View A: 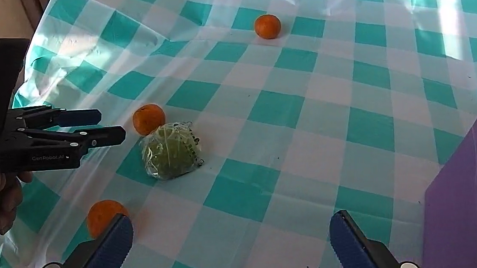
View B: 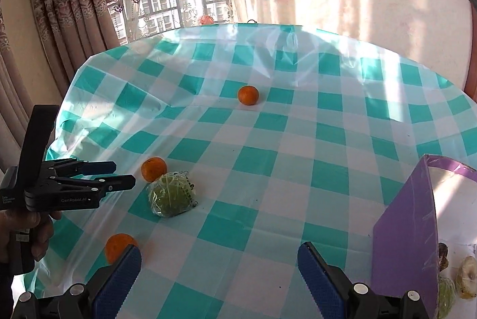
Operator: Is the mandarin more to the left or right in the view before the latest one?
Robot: left
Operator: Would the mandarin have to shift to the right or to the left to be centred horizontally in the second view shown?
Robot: right
